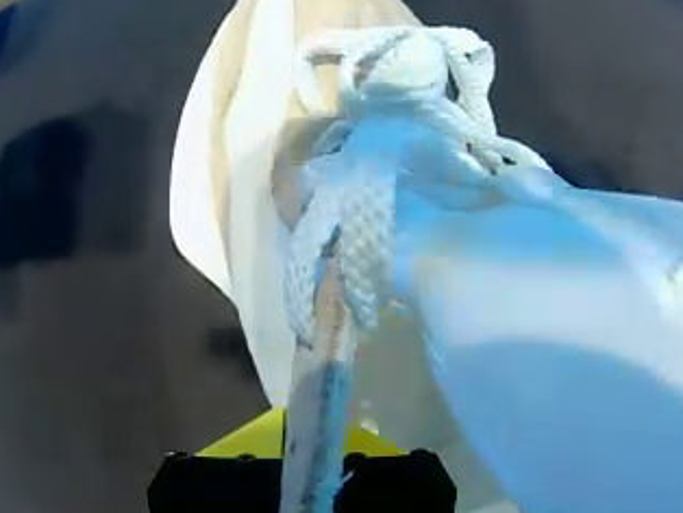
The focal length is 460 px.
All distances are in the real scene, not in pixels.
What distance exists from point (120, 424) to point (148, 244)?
12.4 cm

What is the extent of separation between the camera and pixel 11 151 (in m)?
0.273

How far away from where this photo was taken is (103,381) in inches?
10.49

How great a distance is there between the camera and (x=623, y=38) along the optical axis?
0.787 feet

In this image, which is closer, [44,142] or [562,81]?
[562,81]

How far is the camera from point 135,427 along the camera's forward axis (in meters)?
0.265

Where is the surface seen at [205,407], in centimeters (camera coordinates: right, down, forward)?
(-8.1, 9.3, 26.1)

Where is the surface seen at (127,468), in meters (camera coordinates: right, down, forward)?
(-0.142, 0.147, 0.266)

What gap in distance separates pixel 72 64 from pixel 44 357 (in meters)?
0.213

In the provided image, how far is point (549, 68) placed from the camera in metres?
0.245

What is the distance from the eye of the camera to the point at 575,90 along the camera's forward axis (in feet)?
0.799

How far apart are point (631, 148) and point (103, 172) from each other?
0.338 metres

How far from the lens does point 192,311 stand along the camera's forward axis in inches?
10.30

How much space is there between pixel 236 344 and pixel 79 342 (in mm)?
113

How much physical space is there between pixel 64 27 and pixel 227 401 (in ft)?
0.971

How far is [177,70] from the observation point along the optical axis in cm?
26.2

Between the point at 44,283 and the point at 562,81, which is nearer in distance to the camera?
the point at 562,81

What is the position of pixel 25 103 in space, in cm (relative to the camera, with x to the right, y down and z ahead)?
(-23.7, -11.4, 27.2)

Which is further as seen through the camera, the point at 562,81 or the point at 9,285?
the point at 9,285

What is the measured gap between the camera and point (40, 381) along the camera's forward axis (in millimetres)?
271
